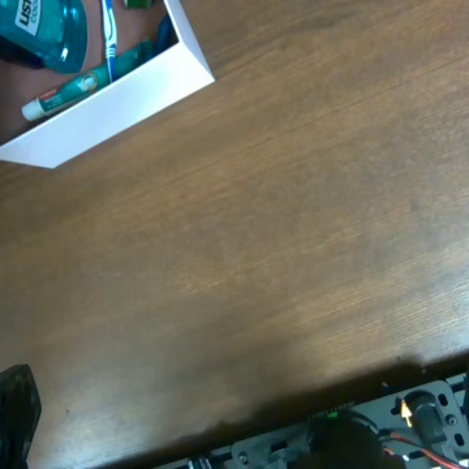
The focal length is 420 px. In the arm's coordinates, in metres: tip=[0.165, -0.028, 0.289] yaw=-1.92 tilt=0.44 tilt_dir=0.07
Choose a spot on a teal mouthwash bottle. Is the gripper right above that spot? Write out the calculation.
Teal mouthwash bottle: pixel (42, 25)
Spot straight below the gripper: (302, 261)
Offset right in the image ≈ -0.218 m
Offset up in the image ≈ 0.202 m
Image right, in the arm's axes = (cos(yaw), sin(yaw)) = (cos(-1.92), sin(-1.92)) = (-0.342, -0.940)
Image up, in the arm's axes = (-sin(yaw), cos(yaw)) = (0.940, -0.342)
Move = offset right * image right + offset up * image up = -0.218 * (-0.342, -0.940) + 0.202 * (0.940, -0.342) = (0.264, 0.136) m
New position = tip + move = (0.165, -0.028) + (0.264, 0.136) = (0.429, 0.108) m
Length of the move = sqrt(0.264^2 + 0.136^2) = 0.297 m
Lined up (within 0.02 m)? 0.297 >= 0.02, so no
